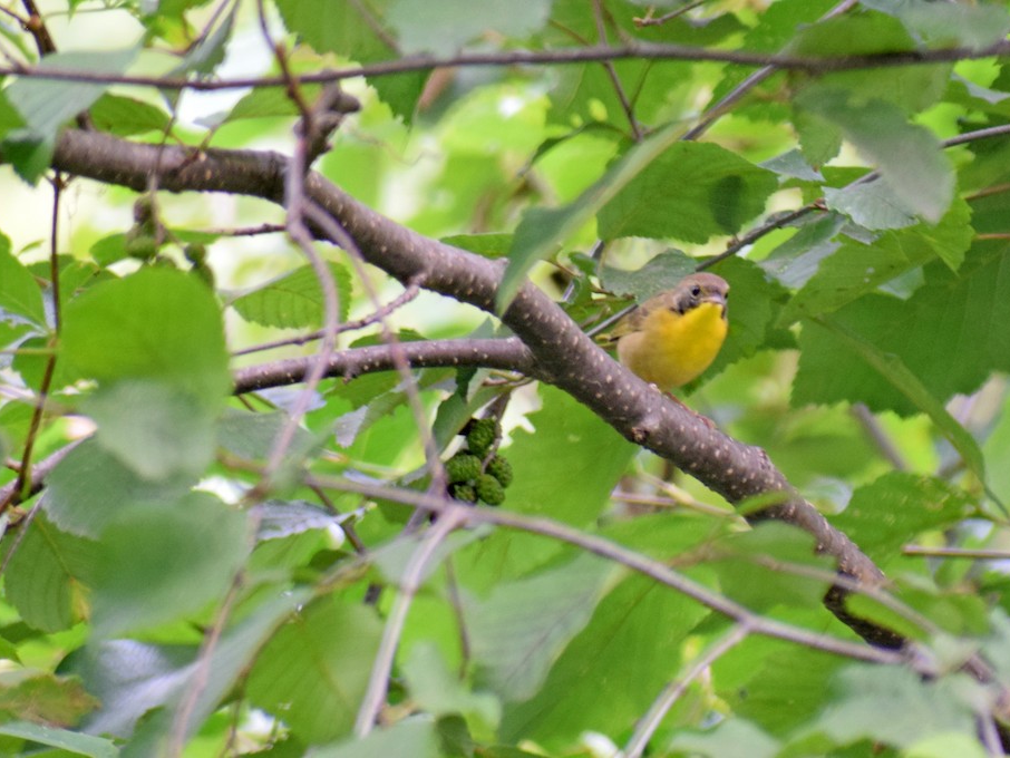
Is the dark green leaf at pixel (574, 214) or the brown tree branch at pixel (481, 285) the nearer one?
the dark green leaf
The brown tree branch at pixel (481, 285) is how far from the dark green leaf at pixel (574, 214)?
206 millimetres
